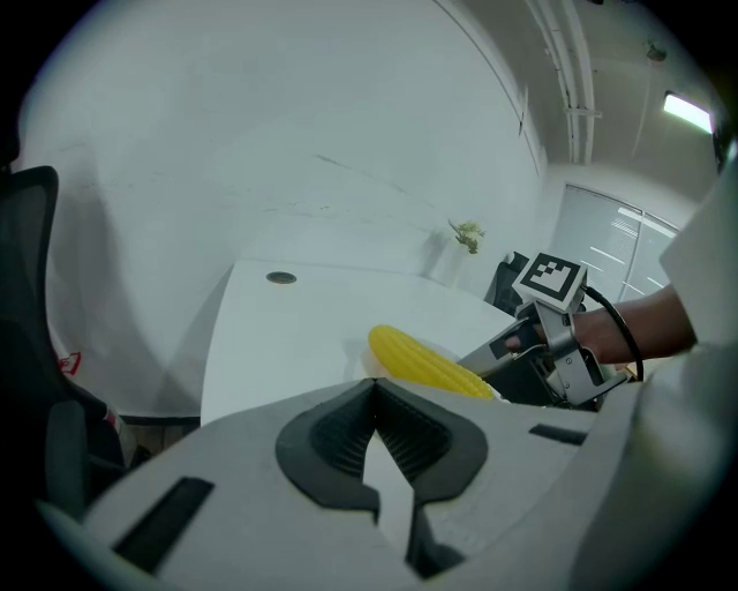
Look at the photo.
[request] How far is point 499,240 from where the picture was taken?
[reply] About 1234 millimeters from the camera.
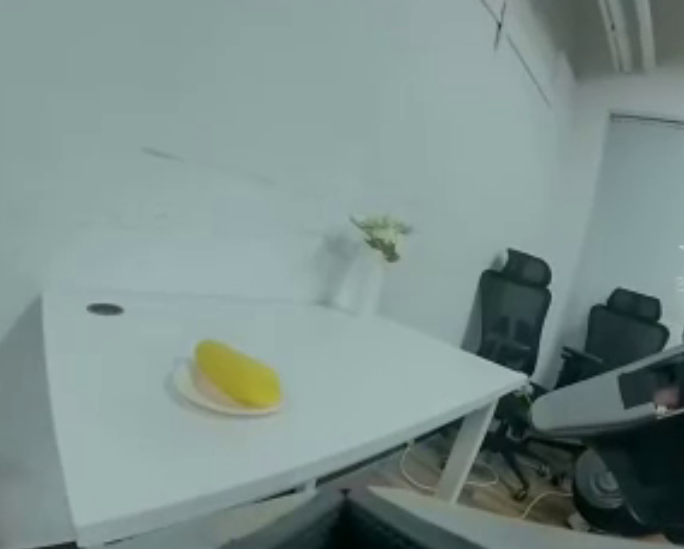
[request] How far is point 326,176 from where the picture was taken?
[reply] About 1122 millimeters from the camera.
